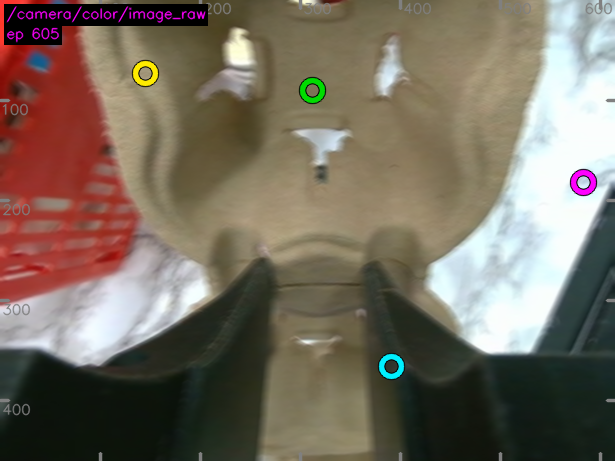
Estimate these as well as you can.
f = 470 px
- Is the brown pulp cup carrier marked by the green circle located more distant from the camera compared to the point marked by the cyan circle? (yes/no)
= Yes.
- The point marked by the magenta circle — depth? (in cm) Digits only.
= 38.7
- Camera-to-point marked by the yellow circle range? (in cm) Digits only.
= 11.0
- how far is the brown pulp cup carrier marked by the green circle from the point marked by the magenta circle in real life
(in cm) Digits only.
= 33.7
